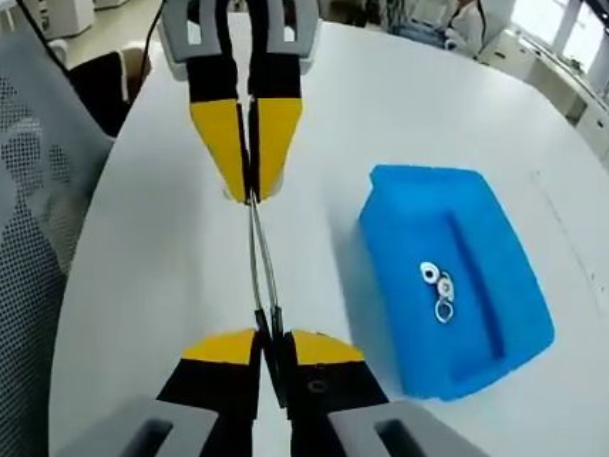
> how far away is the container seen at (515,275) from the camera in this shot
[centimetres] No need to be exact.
20 cm
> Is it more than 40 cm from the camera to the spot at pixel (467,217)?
no
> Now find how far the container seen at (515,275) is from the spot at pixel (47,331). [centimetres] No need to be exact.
37 cm
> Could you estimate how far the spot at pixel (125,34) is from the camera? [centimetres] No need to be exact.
192 cm
